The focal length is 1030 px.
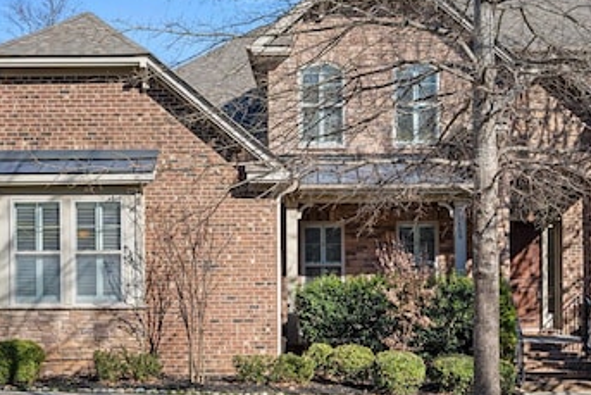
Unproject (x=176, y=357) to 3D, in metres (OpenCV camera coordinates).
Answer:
(-1.95, 2.63, 16.90)

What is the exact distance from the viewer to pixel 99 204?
16.9 m

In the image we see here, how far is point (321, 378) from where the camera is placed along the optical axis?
54.7 feet

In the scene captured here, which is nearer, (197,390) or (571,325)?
(197,390)

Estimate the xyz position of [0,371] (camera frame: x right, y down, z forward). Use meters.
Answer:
(-4.47, 2.64, 15.70)

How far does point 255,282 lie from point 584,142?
6346 millimetres

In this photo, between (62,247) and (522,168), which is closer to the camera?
(522,168)

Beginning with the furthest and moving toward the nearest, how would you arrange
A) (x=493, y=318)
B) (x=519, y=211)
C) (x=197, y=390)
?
(x=519, y=211) > (x=197, y=390) > (x=493, y=318)

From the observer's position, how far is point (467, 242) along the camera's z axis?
1926cm

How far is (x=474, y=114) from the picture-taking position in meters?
9.03

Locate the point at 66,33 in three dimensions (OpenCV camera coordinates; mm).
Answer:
(-3971, -2837, 17943)

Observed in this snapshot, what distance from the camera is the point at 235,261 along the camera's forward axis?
17000 mm

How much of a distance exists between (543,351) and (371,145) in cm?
485

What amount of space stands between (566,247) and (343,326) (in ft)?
17.1

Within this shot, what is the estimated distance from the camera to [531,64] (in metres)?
8.94

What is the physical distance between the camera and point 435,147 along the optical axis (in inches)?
387

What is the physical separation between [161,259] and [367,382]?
3.92m

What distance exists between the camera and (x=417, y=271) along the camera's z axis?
678 inches

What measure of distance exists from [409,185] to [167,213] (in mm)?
6882

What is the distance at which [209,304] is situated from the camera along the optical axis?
16957mm

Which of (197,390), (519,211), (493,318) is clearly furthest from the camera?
(519,211)

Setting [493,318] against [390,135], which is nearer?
[493,318]

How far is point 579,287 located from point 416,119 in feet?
20.1
